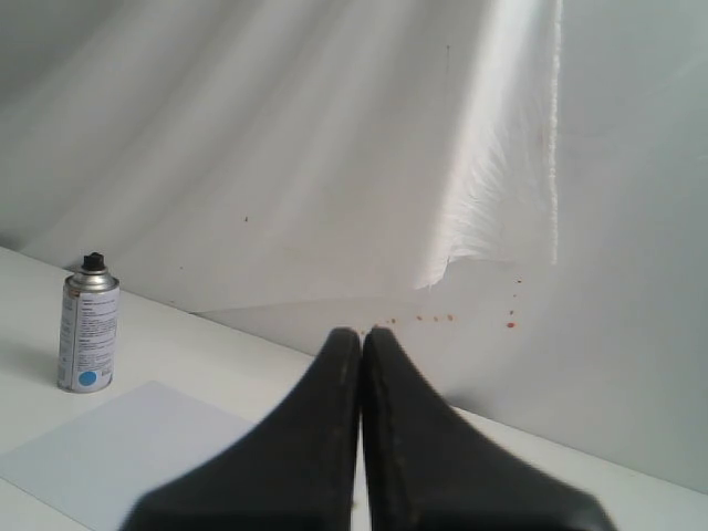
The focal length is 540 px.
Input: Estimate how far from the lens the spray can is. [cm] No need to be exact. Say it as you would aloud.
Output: Sixty-three centimetres
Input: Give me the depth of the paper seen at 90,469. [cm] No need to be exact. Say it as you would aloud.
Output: Fifty-four centimetres
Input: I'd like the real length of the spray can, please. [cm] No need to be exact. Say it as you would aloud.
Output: Seventeen centimetres
